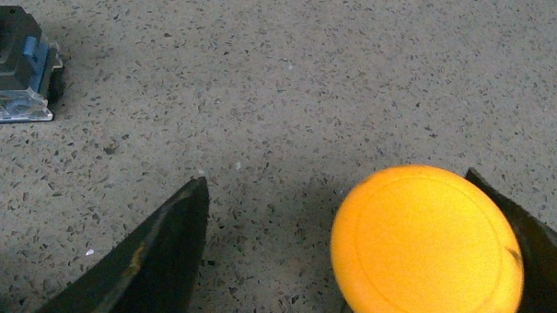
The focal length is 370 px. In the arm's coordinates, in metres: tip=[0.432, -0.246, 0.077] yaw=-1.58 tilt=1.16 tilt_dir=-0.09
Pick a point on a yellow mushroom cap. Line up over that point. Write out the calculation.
Yellow mushroom cap: pixel (427, 246)
Spot straight below the gripper: (292, 236)
Offset right in the image ~ 0.012 m
Offset up in the image ~ -0.022 m
Image right, in the arm's axes = (cos(yaw), sin(yaw)) = (cos(-1.58), sin(-1.58)) = (-0.009, -1.000)
Image up, in the arm's axes = (-sin(yaw), cos(yaw)) = (1.000, -0.009)
Move = offset right * image right + offset up * image up = 0.012 * (-0.009, -1.000) + (-0.022) * (1.000, -0.009) = (-0.022, -0.012) m
New position = tip + move = (0.432, -0.246) + (-0.022, -0.012) = (0.410, -0.258) m
Length of the move = sqrt((-0.022)**2 + (-0.012)**2) = 0.025 m
Lined up before moving (within 0.02 m)? 0.025 >= 0.02, so no
